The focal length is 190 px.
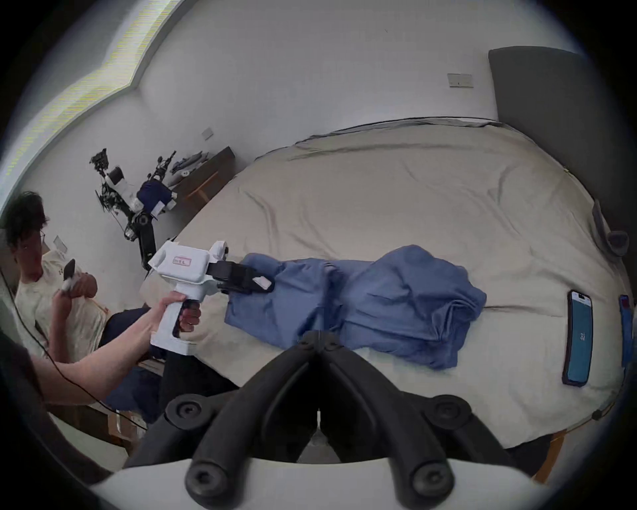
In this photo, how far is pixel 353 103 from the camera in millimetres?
1013

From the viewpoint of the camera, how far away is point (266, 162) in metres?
1.250

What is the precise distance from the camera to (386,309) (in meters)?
0.224

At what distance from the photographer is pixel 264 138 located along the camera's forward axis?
1.431 m

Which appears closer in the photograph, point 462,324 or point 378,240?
point 462,324

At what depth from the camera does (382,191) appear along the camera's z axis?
0.472 meters

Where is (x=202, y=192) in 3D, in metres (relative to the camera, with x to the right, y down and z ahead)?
(-0.995, -0.541, 1.371)

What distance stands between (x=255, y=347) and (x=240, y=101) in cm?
178.7

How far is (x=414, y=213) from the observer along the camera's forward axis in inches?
14.83

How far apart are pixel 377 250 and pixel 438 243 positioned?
0.386ft

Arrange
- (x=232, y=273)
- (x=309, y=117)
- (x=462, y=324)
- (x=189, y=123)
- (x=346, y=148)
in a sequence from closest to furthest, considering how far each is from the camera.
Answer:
(x=462, y=324)
(x=232, y=273)
(x=346, y=148)
(x=309, y=117)
(x=189, y=123)

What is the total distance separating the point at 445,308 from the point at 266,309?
0.260 metres

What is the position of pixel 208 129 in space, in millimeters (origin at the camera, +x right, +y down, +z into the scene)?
(-1129, -1284, 1441)

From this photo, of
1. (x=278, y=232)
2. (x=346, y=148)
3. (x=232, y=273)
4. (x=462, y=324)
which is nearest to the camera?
(x=462, y=324)

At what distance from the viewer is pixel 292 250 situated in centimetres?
44.6

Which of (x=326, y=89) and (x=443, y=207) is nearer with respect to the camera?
(x=443, y=207)

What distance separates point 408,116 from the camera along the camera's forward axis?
3.138 feet

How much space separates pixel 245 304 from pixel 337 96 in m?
1.399

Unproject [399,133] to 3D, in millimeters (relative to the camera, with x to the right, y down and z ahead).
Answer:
(403, -604, 758)

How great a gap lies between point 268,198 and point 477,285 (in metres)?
0.736

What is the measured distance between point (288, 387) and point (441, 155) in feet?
2.382

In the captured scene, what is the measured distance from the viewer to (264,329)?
0.287 m

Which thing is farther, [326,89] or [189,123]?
[189,123]
